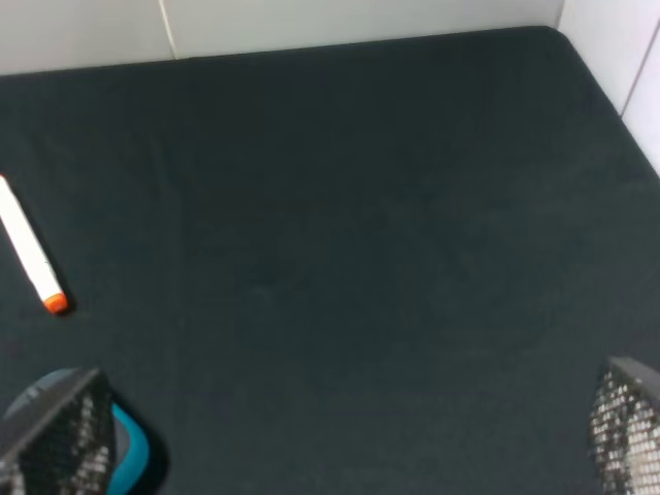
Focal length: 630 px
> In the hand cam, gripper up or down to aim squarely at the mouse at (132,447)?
down
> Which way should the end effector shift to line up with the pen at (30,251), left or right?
left
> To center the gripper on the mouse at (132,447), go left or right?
left
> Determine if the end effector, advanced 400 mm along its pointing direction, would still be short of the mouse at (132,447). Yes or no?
no
